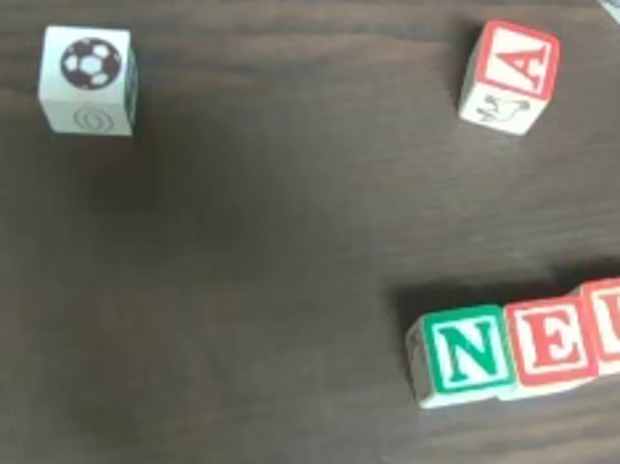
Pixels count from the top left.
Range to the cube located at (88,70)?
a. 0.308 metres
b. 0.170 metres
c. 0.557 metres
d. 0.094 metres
a
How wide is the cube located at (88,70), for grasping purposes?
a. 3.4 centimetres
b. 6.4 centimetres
a
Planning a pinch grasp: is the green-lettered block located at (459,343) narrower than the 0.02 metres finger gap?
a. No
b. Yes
a
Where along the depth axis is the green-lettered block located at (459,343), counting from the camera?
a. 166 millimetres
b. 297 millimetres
b
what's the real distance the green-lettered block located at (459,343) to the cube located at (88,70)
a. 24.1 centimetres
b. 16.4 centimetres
b
